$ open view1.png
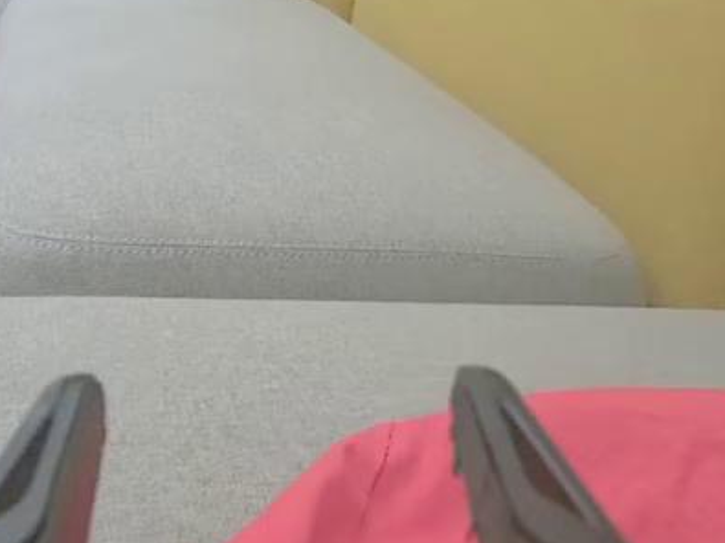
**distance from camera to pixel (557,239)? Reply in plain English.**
About 735 millimeters from the camera.

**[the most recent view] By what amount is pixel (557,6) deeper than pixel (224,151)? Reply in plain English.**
Around 287 millimeters, I think.

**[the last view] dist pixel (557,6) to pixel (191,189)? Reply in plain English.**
approx 527 millimeters

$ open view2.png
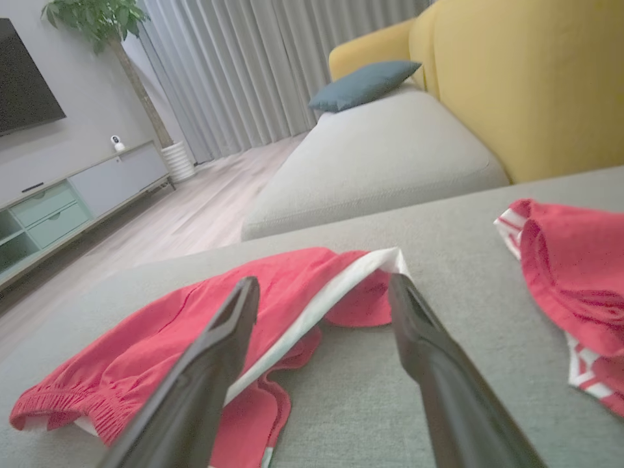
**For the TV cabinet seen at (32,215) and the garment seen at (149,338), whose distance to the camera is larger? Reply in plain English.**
It's the TV cabinet.

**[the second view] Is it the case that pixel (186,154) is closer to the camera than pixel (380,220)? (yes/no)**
No

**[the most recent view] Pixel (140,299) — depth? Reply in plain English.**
Somewhere near 437 millimeters.

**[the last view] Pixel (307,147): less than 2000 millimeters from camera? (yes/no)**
Yes

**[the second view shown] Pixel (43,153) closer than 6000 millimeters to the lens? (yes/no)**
Yes

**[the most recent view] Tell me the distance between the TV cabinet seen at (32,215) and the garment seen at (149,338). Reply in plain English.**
approx 2295 millimeters

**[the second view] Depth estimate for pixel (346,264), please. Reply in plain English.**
Close to 238 millimeters.

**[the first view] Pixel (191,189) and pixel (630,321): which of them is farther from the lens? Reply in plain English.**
Pixel (191,189) sits farther back.

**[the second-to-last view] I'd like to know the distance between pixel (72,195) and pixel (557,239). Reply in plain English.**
I get 377 millimeters.

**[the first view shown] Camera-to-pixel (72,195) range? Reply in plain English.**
Pixel (72,195) sits about 630 millimeters away.

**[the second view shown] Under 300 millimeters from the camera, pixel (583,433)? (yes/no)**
Yes

